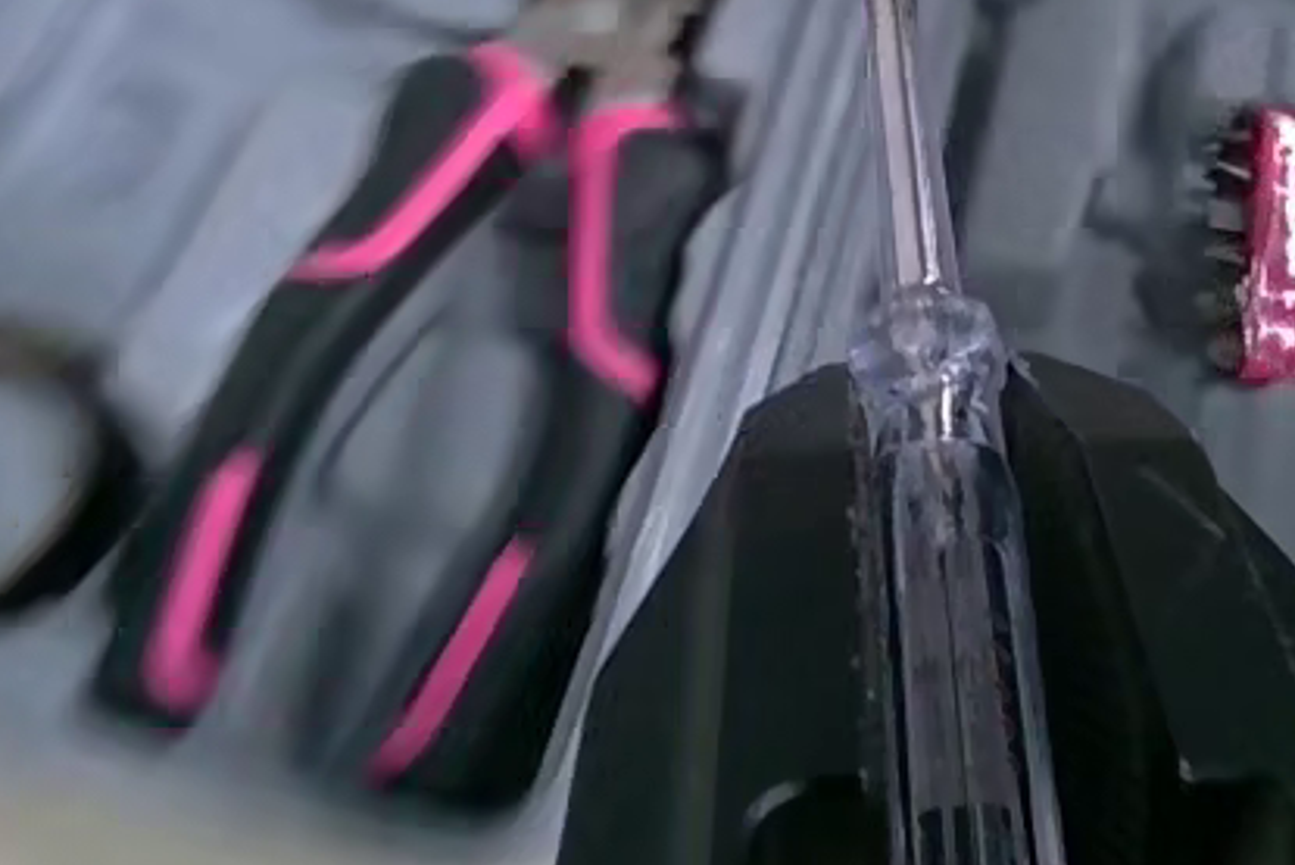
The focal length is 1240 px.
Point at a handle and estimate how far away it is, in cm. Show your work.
Position in the image: (460, 123)
Edge pixels: (112, 706), (506, 50)
Span in pixels = √((506 − 112)² + (706 − 50)²) = 765 px
Physical span ≈ 9.9 cm
Depth = focal length × physical span ÷ span in pixels = 1240 × 9.9 ÷ 765 = 16.0 cm
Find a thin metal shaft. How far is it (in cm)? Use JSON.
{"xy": [912, 151], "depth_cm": 11.9}
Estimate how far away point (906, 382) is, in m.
0.089
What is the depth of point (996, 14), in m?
0.203
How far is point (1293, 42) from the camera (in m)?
0.203
